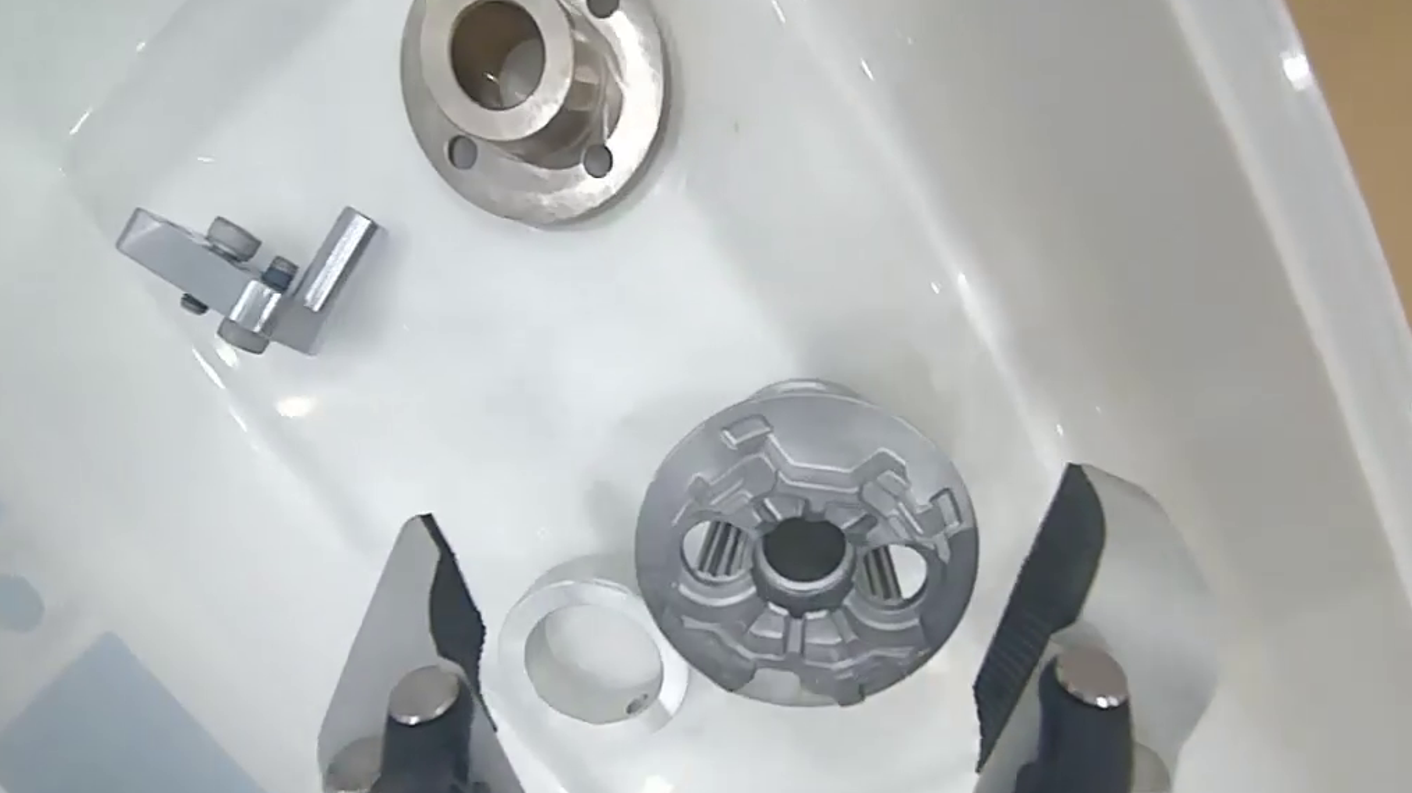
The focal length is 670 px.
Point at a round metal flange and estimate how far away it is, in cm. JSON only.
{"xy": [511, 3], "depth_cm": 12.9}
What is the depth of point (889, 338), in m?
0.16
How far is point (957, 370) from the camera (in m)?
0.17
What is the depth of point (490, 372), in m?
0.17
